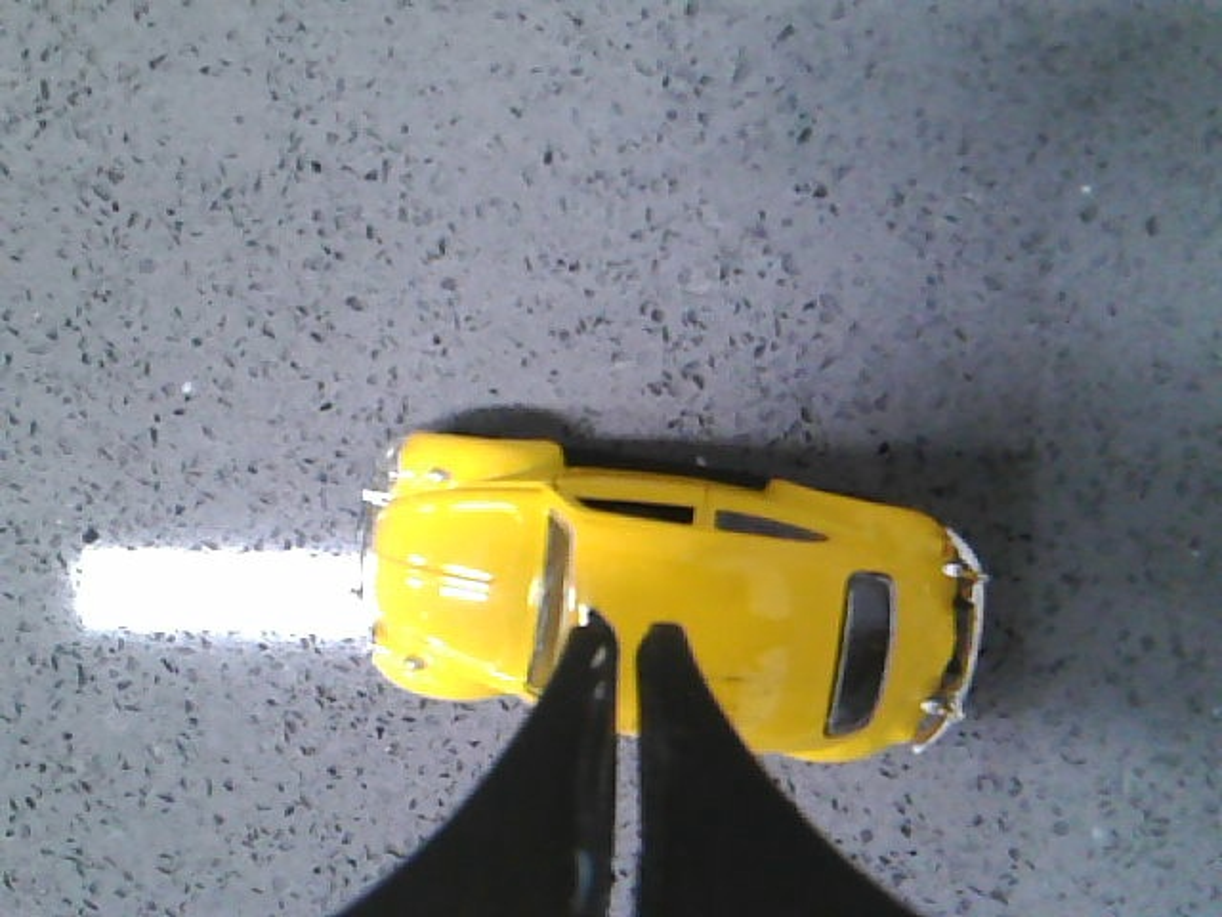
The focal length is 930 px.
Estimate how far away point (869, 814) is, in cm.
18.0
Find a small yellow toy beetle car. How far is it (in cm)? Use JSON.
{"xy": [829, 610], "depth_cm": 14.7}
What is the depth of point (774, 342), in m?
0.178
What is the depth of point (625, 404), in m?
0.181
